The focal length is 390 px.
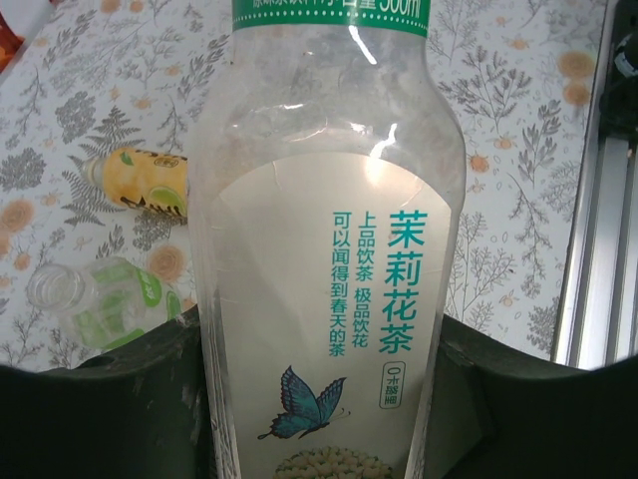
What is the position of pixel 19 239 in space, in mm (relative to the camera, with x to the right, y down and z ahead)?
(-330, -1, 430)

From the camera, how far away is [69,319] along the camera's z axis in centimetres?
24.9

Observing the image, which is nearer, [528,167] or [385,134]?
[385,134]

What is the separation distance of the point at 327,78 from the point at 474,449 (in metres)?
0.073

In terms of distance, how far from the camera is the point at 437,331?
7.9cm

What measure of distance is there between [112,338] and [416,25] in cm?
28.7

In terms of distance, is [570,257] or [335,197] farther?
[570,257]

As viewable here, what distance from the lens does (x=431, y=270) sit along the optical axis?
0.072 metres

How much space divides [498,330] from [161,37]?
0.532m

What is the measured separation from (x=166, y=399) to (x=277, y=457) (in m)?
0.029

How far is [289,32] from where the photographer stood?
0.068 metres

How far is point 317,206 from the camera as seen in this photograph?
0.066 m

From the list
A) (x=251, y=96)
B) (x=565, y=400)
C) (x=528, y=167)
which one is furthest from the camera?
(x=528, y=167)

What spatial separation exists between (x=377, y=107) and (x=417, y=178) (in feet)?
0.048

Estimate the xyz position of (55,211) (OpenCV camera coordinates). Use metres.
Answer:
(-0.294, -0.033, 0.438)

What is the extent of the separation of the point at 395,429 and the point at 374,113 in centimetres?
6.5

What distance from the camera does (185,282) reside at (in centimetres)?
39.7

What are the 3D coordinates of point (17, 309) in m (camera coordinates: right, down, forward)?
(-0.311, 0.072, 0.403)

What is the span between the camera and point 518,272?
0.372 metres

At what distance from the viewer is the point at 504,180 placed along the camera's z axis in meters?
0.404

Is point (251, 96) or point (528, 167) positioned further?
point (528, 167)

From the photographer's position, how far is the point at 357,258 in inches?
2.71

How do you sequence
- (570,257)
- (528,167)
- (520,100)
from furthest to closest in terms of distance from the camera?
1. (520,100)
2. (528,167)
3. (570,257)
